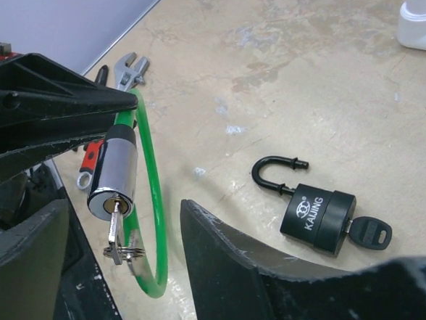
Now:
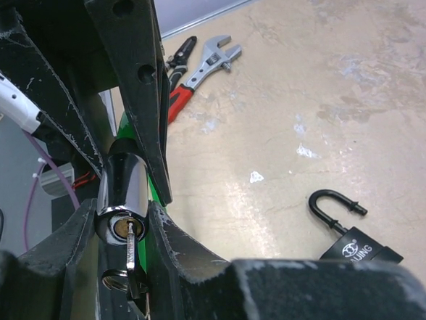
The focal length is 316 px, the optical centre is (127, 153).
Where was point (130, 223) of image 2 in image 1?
moved
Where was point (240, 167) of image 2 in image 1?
[182, 169]
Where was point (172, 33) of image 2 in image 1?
[87, 70]
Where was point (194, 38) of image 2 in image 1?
[105, 66]
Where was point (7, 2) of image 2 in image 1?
moved
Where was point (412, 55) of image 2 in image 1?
[292, 5]
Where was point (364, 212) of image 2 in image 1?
[305, 165]
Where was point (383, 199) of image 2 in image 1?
[319, 144]
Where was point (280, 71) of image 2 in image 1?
[187, 65]
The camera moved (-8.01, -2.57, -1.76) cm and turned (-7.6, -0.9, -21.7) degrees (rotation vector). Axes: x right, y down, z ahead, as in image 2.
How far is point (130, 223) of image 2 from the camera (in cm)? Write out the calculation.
Same point in image 1: it moved, so can't triangulate
Estimated depth ≈ 11.9 cm
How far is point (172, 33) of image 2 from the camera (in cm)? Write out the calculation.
Same point in image 1: (87, 70)
Lens distortion: small
Without the rotation = (87, 70) rotated by (7.6, 0.9, 21.7) degrees = (133, 16)
Parallax in x = 133 - 172 = -39 px
Pixels from centre = 133 - 127 = 6 px
Depth = (focal length · move right - pixels from centre · move ahead) / parallax = (316 · (-8.01) - 6 · (-1.76)) / (-39) = (-2531.16 - (-10.56)) / (-39) = -2520.6 / (-39) = 64.6 cm
